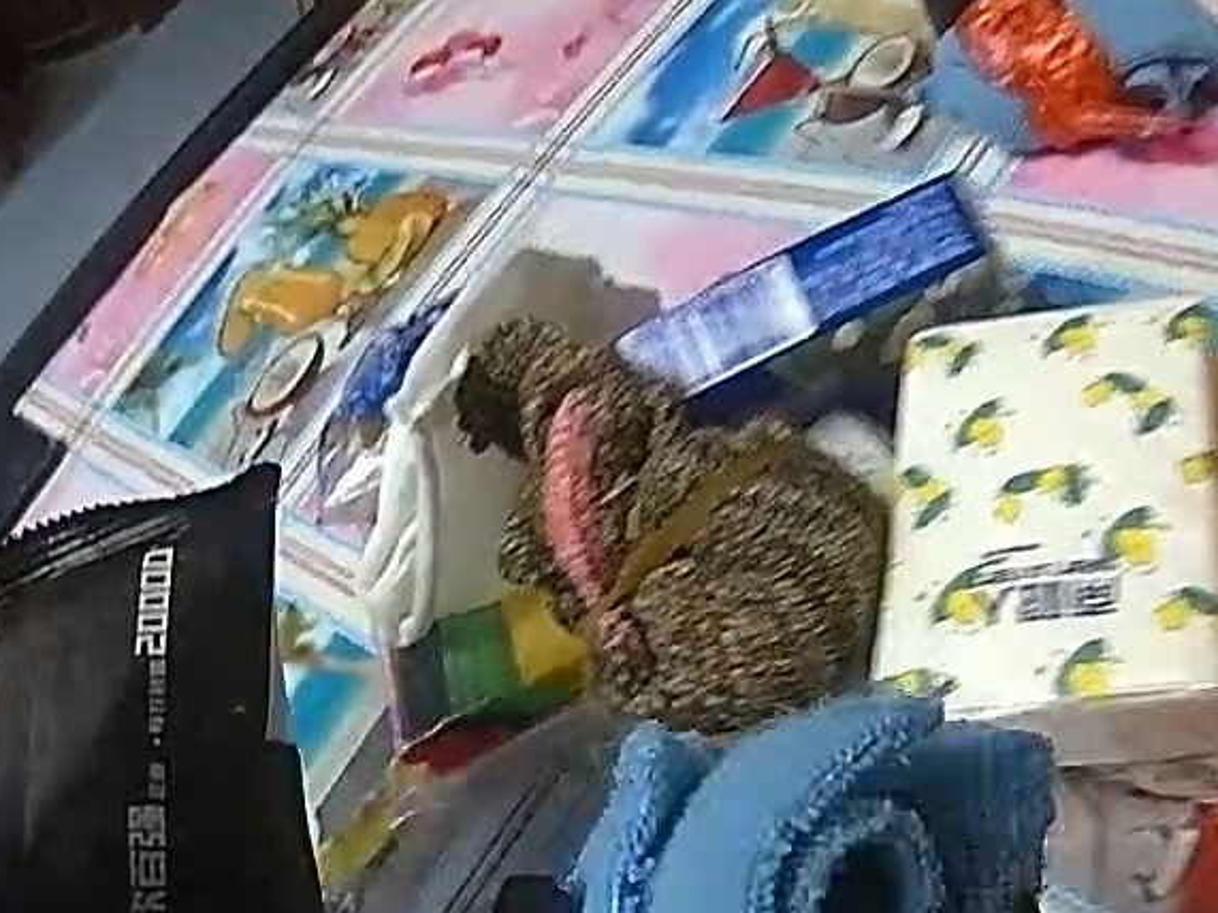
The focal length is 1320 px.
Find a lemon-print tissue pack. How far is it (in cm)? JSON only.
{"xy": [1065, 566], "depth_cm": 18.4}
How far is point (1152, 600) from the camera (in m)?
0.176
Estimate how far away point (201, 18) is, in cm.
311.1
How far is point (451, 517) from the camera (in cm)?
24.1
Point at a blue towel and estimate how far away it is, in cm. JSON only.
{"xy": [803, 892], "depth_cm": 9.9}
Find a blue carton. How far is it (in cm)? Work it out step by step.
Pixel: (803, 333)
Edge pixels: (781, 252), (858, 409)
Size in the image = √((858 - 781)² + (409 - 252)²) = 175 px
Physical size ≈ 3.2 cm
Depth = focal length · physical size / size in the image = 1320 · 3.2 / 175 = 24.1 cm
